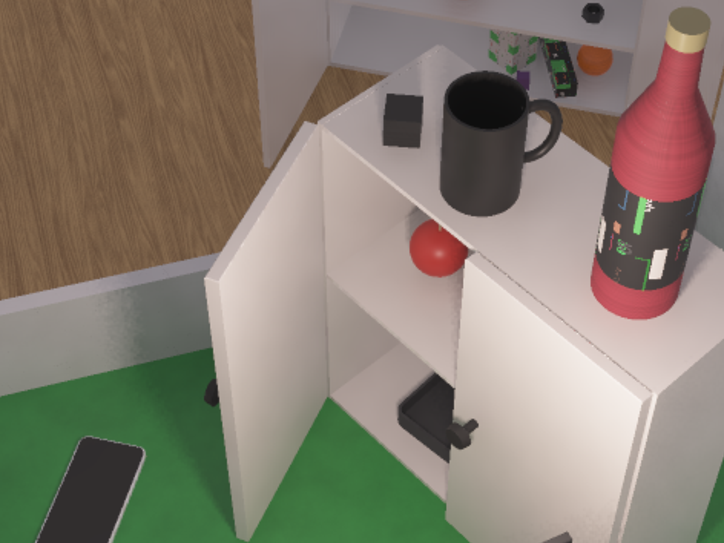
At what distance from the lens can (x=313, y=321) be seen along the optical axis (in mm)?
1661

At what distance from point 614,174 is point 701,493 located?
0.473 metres

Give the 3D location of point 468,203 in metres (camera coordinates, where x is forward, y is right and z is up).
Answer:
(1.387, 0.093, 0.060)

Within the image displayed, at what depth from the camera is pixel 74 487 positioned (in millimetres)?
1734

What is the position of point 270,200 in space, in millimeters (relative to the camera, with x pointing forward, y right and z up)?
(1411, -81, 63)

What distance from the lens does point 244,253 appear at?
1390 millimetres

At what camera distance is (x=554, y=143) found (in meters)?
1.397

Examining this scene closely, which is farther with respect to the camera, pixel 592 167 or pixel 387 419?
pixel 387 419

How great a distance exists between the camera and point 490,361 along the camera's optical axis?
1.435 m

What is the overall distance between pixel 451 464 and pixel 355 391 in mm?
224

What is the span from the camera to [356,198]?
159.1 cm

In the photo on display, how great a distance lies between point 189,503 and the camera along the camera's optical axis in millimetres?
1729

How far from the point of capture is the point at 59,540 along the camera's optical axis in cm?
169.3

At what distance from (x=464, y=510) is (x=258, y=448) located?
0.742 feet

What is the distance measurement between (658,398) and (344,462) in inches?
21.82
